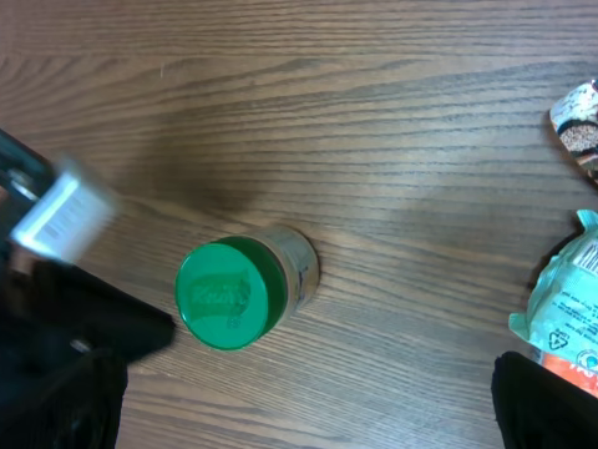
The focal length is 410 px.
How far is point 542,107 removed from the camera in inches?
9.19

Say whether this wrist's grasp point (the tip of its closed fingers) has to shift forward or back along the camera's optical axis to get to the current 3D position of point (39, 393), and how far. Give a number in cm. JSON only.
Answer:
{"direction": "back", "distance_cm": 2.6}

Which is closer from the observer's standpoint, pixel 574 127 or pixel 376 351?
pixel 574 127

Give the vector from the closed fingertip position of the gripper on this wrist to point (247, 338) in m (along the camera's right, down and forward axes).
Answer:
(-0.033, 0.031, 0.139)

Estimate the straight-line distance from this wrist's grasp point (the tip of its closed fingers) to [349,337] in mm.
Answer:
215

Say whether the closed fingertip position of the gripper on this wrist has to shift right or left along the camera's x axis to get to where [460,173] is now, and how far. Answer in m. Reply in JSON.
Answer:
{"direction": "right", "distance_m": 0.100}

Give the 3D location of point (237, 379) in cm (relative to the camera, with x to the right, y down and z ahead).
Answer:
(-5.2, 13.2, 34.8)

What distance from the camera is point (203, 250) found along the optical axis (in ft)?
0.789

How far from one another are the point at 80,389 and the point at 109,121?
0.346 metres

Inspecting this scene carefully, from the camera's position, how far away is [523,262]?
247 mm

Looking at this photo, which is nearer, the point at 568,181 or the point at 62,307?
the point at 62,307

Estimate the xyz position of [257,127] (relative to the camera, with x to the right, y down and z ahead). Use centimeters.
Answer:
(-3.2, -7.4, 31.2)

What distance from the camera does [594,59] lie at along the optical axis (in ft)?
0.722

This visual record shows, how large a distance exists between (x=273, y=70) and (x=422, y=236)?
16.3cm

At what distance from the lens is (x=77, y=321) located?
20.7cm

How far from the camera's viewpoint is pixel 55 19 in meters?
0.385

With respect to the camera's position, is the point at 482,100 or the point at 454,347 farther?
the point at 454,347

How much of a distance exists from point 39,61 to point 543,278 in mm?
469

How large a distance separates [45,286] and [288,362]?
18.7 centimetres

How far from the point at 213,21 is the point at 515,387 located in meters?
0.323

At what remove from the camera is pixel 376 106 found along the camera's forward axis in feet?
0.897

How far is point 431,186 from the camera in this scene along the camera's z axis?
26.5 cm

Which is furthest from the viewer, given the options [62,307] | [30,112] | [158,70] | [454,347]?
[30,112]

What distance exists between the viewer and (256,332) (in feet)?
0.758

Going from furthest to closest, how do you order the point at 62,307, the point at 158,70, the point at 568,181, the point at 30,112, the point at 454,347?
the point at 30,112
the point at 158,70
the point at 454,347
the point at 568,181
the point at 62,307

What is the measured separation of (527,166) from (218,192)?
225mm

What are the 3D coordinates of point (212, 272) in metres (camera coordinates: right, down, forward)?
(-0.050, 0.028, 0.240)
